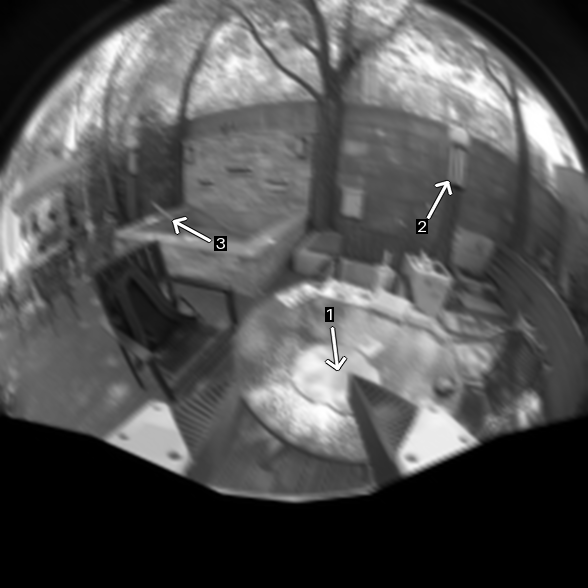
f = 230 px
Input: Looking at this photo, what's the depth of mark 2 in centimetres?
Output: Approximately 270 centimetres.
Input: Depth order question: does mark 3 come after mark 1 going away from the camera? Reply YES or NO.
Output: YES.
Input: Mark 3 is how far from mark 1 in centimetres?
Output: Approximately 379 centimetres.
